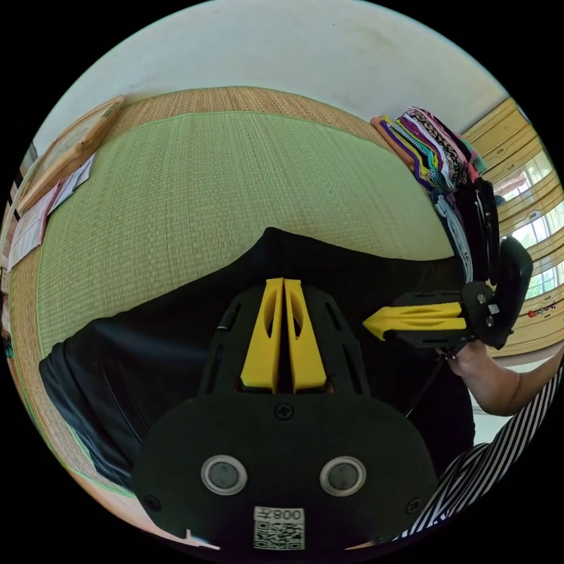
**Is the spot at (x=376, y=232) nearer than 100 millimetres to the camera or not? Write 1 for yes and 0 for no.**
0

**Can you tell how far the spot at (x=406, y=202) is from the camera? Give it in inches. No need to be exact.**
14 inches

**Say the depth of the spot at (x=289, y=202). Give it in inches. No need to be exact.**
9 inches

